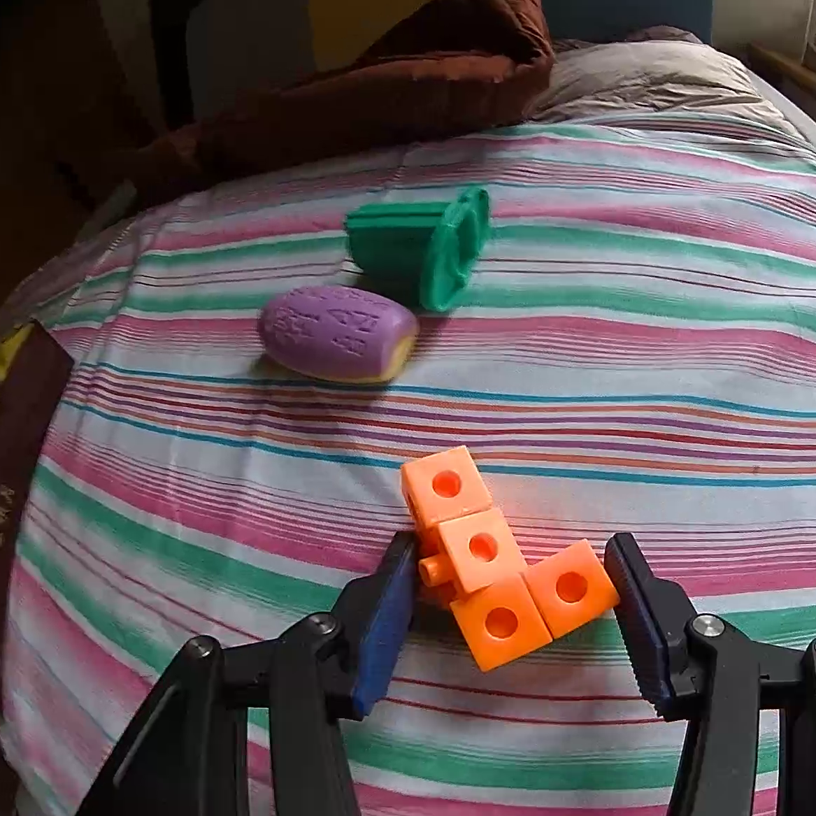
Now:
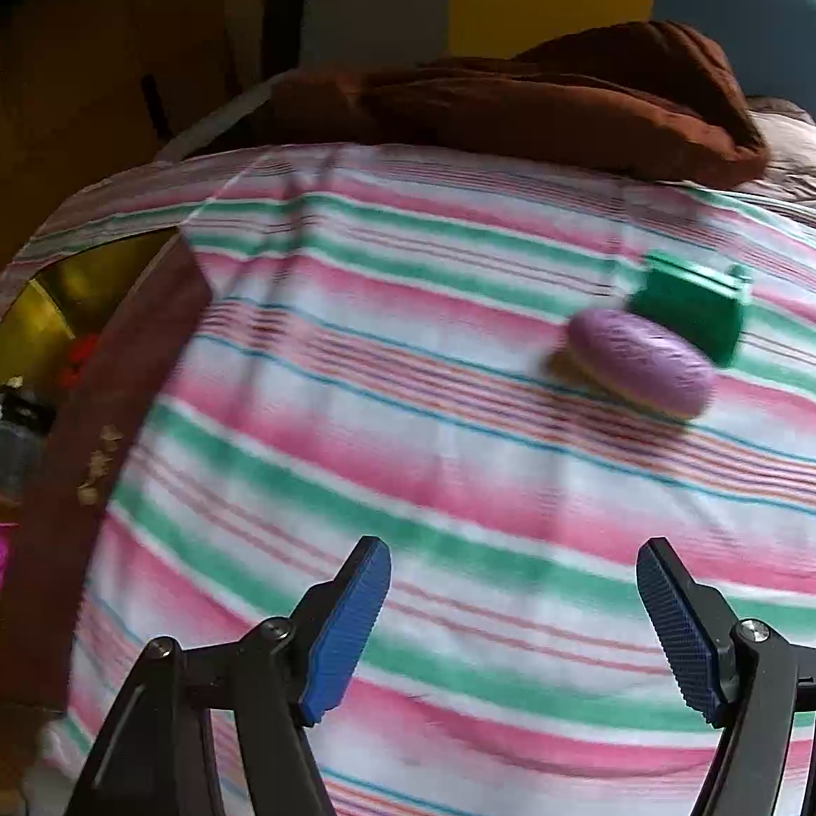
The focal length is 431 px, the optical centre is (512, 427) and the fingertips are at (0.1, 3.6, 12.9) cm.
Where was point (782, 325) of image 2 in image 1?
[573, 239]
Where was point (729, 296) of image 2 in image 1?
[430, 225]
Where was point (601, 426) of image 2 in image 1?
[289, 412]
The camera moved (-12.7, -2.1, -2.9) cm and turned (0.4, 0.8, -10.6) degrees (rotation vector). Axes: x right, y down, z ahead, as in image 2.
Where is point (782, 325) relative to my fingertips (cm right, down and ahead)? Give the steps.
In image 1: (573, 239)
Lens distortion: too large to triangulate
Depth ≈ 22.7 cm
Right of the camera ≈ 17.0 cm
Down from the camera ≈ -6.4 cm
From the fingertips = (right, down, depth) − fingertips = (17.0, -6.4, 22.7) − (0.1, 3.6, 12.9) = (16.9, -10.0, 9.8) cm
Would closing now pinch that exact spot? no
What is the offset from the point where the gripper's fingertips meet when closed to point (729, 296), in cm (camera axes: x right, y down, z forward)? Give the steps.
In image 1: (430, 225)
Lens distortion: too large to triangulate
Depth ≈ 18.6 cm
Right of the camera ≈ 10.7 cm
Down from the camera ≈ -6.4 cm
From the fingertips = (right, down, depth) − fingertips = (10.7, -6.4, 18.6) − (0.1, 3.6, 12.9) = (10.6, -10.0, 5.7) cm
Would closing now pinch that exact spot? no
